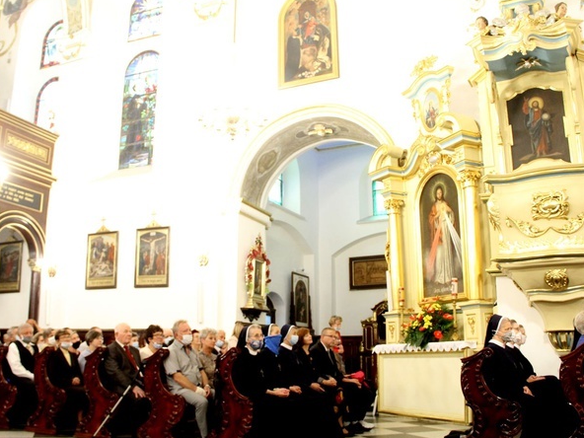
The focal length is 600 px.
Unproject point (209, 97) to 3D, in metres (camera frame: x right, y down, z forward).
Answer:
(-1.81, -2.68, 13.23)

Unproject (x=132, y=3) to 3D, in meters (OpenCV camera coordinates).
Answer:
(-4.04, -5.46, 15.22)

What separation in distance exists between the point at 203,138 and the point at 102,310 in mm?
4406

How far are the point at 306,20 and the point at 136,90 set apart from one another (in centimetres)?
451

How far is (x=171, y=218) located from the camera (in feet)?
42.7

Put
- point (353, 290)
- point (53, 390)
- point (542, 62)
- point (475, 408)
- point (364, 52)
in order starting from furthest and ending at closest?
1. point (353, 290)
2. point (364, 52)
3. point (542, 62)
4. point (53, 390)
5. point (475, 408)

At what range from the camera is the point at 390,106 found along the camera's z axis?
11445 millimetres

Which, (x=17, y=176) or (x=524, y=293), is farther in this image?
(x=17, y=176)

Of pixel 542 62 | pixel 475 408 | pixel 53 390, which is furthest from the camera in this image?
pixel 542 62

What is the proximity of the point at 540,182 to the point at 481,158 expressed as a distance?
1.86 m

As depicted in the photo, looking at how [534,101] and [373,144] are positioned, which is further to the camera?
[373,144]

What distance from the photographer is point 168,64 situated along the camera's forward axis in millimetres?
13907

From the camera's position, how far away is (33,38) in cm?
1659

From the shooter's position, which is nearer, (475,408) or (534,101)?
(475,408)

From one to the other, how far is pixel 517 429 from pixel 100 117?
1229 centimetres

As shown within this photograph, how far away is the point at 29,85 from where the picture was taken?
1623cm

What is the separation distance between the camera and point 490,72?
8296mm

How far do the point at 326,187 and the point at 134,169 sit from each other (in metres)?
7.02

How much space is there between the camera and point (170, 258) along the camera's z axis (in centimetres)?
1283

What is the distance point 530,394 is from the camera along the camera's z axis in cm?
524

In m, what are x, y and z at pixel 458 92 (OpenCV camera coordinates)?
(2.89, -2.21, 10.56)

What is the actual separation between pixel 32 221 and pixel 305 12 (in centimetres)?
768

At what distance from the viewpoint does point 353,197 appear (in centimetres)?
1844
